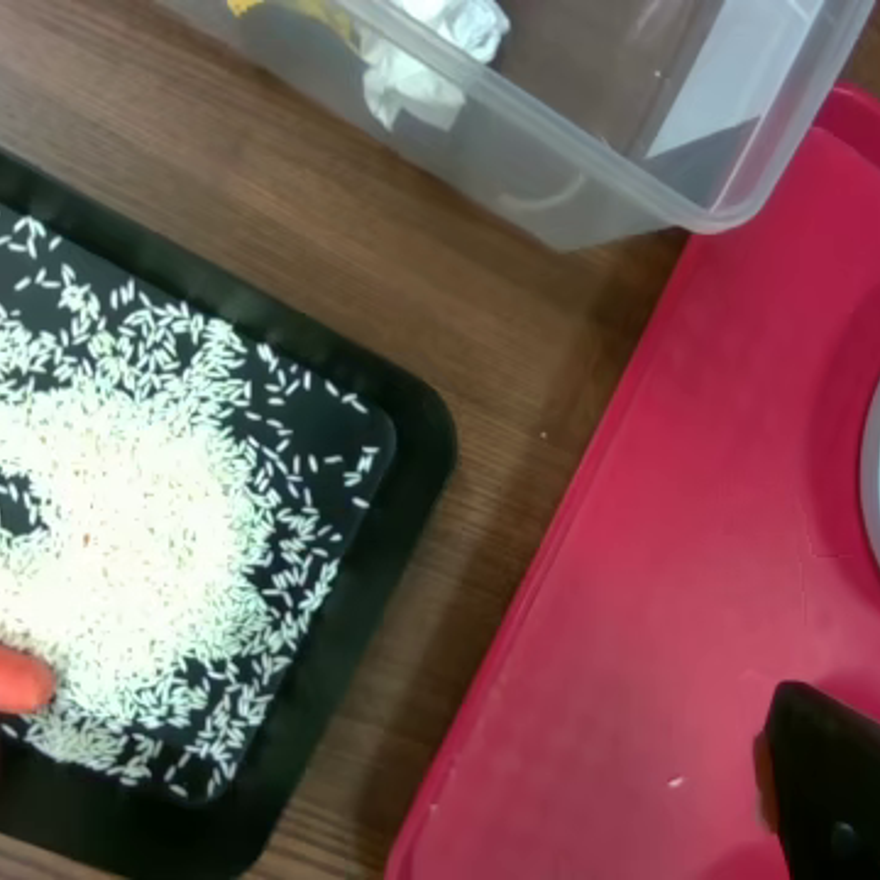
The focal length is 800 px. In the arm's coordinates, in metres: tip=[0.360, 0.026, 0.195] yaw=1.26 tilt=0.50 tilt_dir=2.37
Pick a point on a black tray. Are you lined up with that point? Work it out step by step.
Black tray: pixel (143, 834)
Spot straight below the gripper: (249, 525)
Error right in the picture: about -0.037 m
Error up in the picture: about -0.110 m
Picture right, in the arm's axes = (cos(yaw), sin(yaw)) = (cos(1.26), sin(1.26)) = (0.306, 0.952)
Picture up, in the arm's axes = (-sin(yaw), cos(yaw)) = (-0.952, 0.306)
Move = error right * picture right + error up * picture up = -0.037 * (0.306, 0.952) + (-0.110) * (-0.952, 0.306) = (0.093, -0.069) m
New position = tip + move = (0.360, 0.026) + (0.093, -0.069) = (0.453, -0.043) m
Length of the move = sqrt(0.093^2 + (-0.069)^2) = 0.116 m
Lined up (within 0.02 m)? 0.116 >= 0.02, so no
